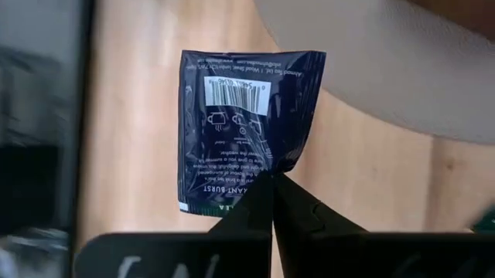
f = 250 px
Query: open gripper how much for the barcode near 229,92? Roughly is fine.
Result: Roughly 1cm.
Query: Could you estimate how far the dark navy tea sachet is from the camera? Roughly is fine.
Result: Roughly 10cm.
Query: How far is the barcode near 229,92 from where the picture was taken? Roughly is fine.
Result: Roughly 10cm.
